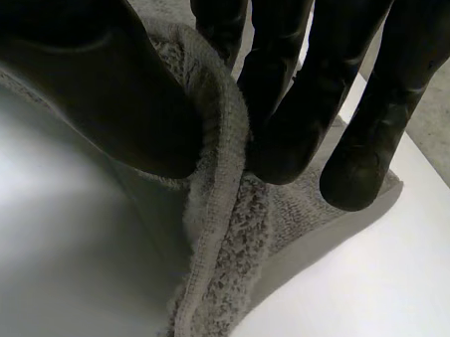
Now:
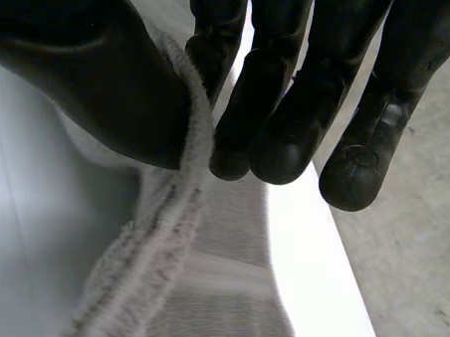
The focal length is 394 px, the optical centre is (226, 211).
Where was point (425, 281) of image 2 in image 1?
out of view
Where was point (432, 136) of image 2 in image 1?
out of view
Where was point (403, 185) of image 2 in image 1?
out of view
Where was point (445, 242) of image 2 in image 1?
out of view
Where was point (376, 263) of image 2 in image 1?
out of view
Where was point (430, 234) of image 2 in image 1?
out of view
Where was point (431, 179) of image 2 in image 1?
out of view
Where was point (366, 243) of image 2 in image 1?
out of view
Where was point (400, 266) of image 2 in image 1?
out of view
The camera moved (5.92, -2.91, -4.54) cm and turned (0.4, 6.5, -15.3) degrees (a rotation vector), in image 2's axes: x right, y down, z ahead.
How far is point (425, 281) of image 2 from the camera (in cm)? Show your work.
Same point in image 1: out of view, so can't triangulate
Depth ≈ 60.3 cm
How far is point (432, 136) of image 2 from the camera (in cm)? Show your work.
Same point in image 1: out of view, so can't triangulate
Depth ≈ 59.2 cm
